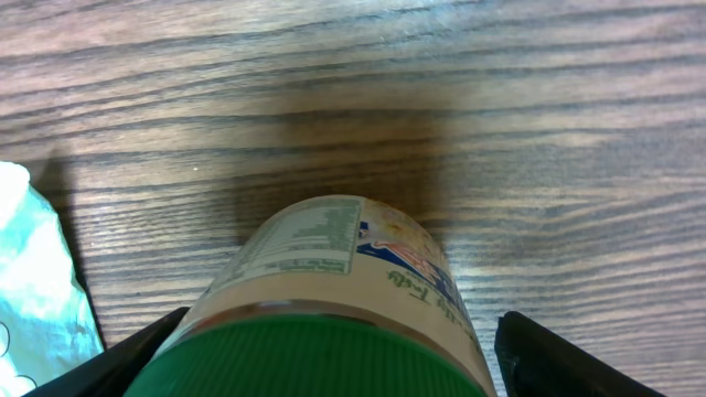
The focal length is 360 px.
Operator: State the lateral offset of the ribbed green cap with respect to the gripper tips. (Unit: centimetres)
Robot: Maybe 0.7 cm left.
